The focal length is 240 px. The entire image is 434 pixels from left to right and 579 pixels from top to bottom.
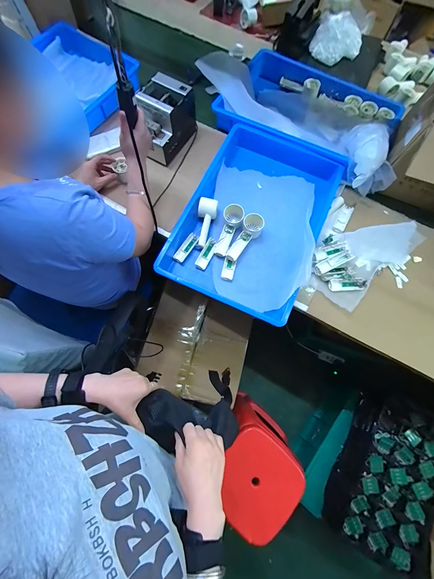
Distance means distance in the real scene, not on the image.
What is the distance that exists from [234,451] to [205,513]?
1.847ft

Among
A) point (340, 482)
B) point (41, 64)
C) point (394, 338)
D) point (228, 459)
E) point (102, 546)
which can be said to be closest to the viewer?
point (102, 546)

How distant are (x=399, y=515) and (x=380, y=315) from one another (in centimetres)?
72.0

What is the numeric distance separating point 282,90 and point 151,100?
531 mm

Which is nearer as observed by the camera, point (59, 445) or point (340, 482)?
point (59, 445)

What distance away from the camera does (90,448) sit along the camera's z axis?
245 millimetres

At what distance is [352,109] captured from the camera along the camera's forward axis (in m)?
0.855

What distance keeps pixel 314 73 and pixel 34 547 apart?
50.85 inches

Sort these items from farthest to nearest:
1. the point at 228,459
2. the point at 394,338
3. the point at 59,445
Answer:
the point at 228,459, the point at 394,338, the point at 59,445

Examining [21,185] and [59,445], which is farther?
[21,185]

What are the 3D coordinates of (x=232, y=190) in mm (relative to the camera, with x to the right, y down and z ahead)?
(47, -305, 751)

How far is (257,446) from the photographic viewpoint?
831mm

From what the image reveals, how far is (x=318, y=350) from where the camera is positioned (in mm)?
1318

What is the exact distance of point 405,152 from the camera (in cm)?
68.2

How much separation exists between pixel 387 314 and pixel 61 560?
0.865 m

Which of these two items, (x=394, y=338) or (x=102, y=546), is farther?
(x=394, y=338)

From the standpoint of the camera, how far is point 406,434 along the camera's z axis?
0.916 metres

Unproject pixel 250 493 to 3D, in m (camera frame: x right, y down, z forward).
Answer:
(0.107, 0.659, 0.789)

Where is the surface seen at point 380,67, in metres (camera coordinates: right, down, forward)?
(0.662, -0.896, 0.989)

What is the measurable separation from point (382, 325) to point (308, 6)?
113.5cm

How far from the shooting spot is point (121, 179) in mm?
745

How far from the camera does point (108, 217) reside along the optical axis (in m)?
0.524

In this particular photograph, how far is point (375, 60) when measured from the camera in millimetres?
970
